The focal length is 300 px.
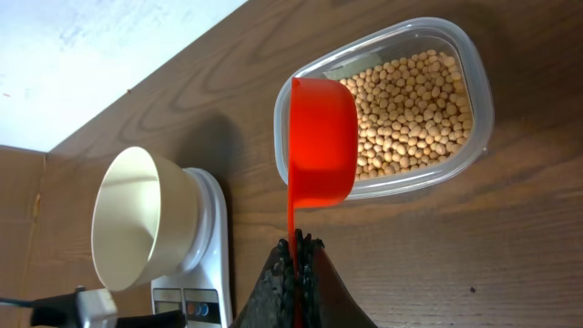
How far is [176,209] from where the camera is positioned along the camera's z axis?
1.040ft

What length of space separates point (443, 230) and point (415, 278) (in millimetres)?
45

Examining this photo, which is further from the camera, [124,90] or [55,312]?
[124,90]

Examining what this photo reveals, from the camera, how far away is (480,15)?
0.815 feet

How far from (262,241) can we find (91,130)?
63.9cm

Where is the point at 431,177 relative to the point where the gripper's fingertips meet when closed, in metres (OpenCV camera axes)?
(0.090, -0.026, 0.090)

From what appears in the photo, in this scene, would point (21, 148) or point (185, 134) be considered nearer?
point (185, 134)

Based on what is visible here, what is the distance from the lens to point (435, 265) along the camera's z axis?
0.234 metres

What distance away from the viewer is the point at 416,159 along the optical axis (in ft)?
0.682

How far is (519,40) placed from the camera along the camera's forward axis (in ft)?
0.749

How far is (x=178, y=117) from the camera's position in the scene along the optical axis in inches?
19.79

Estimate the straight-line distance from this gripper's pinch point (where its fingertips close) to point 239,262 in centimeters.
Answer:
28.6

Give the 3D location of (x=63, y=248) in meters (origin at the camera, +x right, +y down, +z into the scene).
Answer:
(-0.553, 0.210, 0.718)

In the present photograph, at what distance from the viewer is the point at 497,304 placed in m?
0.207

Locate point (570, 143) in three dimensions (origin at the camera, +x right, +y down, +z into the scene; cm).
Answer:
(19.2, -1.3, 20.0)

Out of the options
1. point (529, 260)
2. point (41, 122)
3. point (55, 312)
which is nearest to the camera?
point (529, 260)

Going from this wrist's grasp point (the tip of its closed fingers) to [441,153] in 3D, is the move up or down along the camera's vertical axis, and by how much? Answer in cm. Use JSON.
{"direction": "up", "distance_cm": 4.1}

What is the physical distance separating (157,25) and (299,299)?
52.3 centimetres

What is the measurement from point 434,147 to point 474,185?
5.9 centimetres

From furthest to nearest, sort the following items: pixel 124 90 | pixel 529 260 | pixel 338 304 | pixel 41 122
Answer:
pixel 41 122
pixel 124 90
pixel 529 260
pixel 338 304

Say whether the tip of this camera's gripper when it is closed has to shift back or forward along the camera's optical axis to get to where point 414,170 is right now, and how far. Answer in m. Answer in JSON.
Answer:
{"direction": "forward", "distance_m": 0.095}

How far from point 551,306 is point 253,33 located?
0.425 m

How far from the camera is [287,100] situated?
267 mm

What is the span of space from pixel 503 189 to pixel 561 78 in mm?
88

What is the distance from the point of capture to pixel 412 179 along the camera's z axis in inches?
7.49

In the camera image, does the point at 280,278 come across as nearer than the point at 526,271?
Yes

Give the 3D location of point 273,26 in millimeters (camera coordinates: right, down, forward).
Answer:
(-21, -184, 400)
